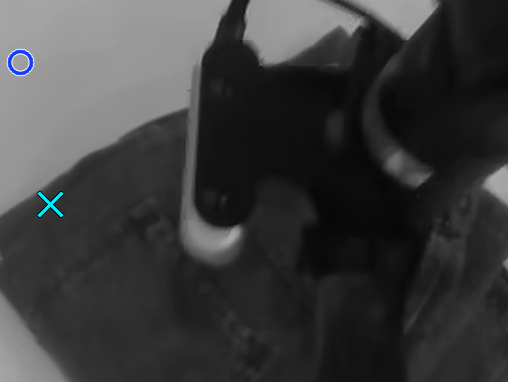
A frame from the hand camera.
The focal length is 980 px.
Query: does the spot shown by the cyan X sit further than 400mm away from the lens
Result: yes
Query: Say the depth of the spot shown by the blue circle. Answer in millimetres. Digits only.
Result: 647
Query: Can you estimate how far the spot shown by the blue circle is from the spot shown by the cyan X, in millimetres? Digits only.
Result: 123
